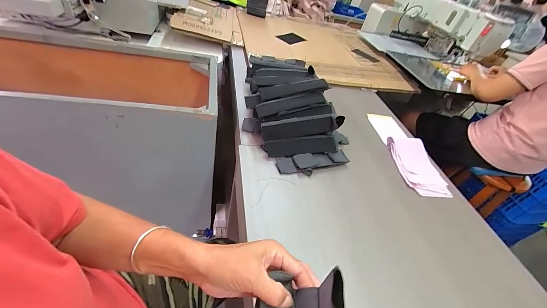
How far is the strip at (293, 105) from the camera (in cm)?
63.5
